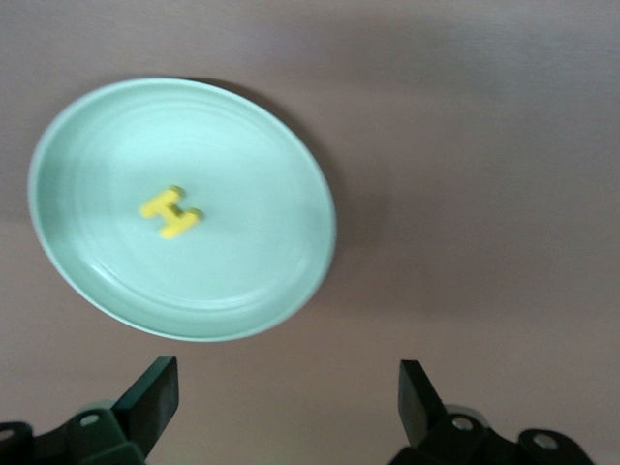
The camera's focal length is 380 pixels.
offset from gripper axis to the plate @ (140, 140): 10.3 centimetres left, 11.8 centimetres up
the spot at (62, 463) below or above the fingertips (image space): below
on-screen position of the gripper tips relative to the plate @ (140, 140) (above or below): below
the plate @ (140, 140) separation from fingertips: 18.1 centimetres
